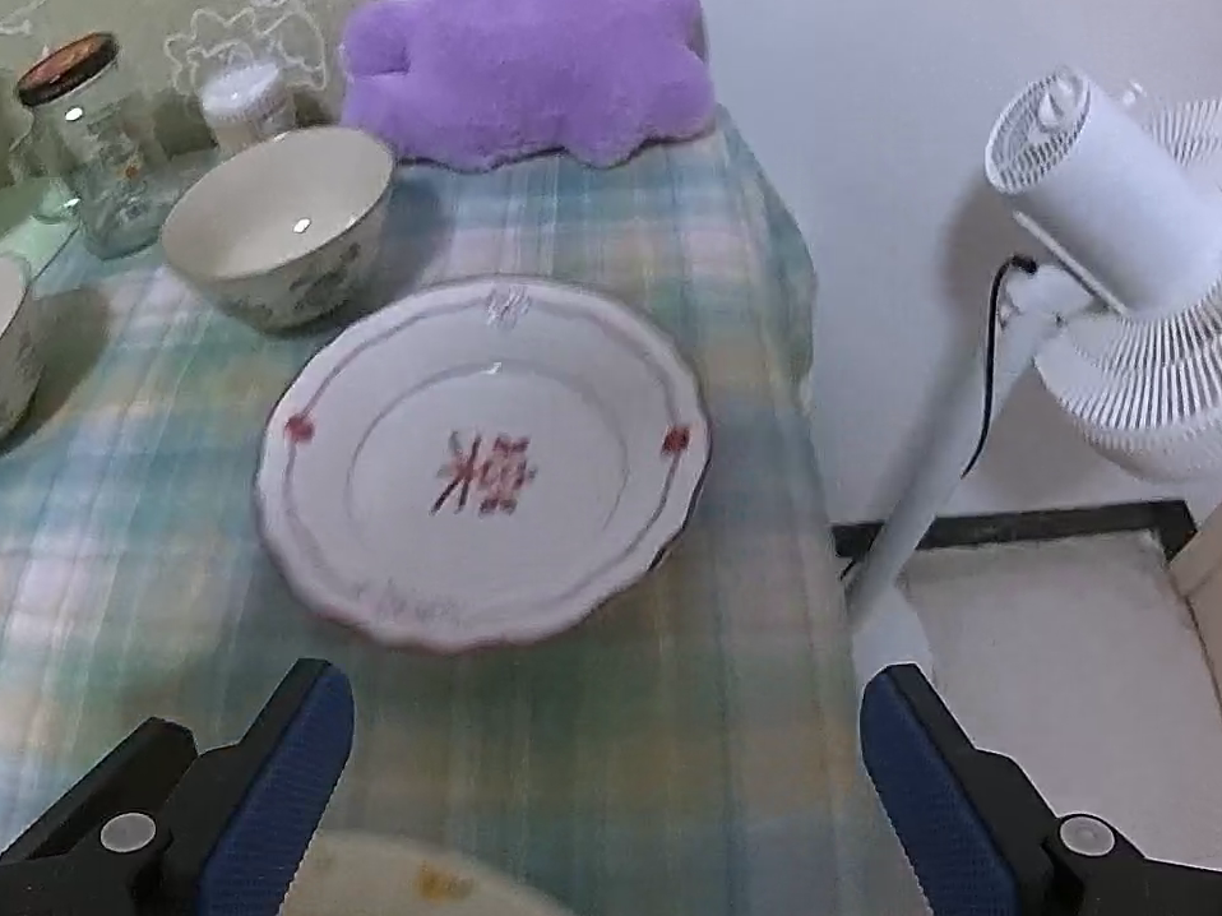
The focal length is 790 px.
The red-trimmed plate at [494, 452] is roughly 6.9in across.
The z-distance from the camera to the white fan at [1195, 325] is 14.8in.
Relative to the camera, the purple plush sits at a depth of 15.9in.
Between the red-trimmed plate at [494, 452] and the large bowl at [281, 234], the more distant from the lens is the large bowl.
